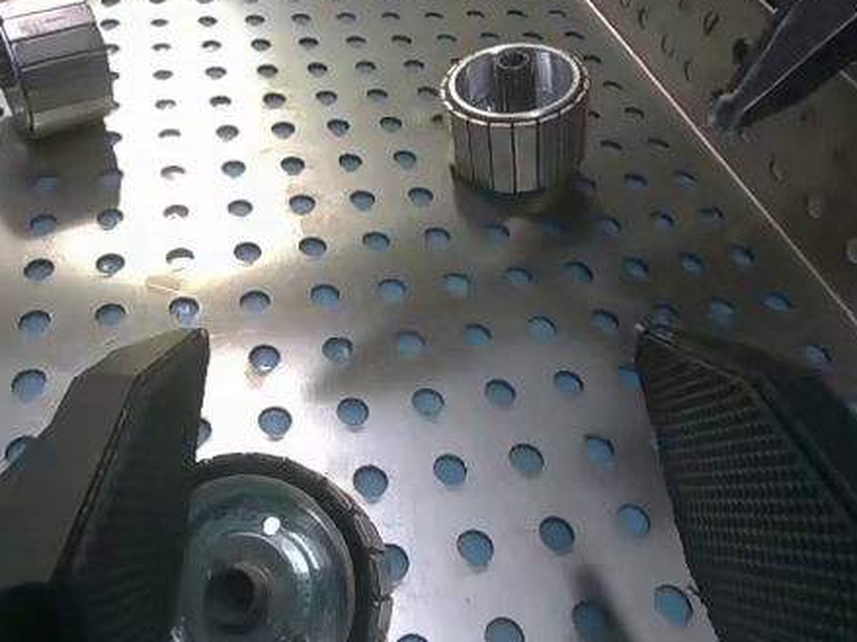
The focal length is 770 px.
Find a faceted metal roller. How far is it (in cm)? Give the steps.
Pixel: (514, 98)
Edges: (515, 43), (515, 192)
Size in pixels = 192 − 43 = 149 px
True size ≈ 3.7 cm
Distance from the camera = focal length × true size / size in pixels = 770 × 3.7 / 149 = 19.1 cm
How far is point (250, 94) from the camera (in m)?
0.218
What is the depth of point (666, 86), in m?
0.232
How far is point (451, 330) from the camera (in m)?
0.162
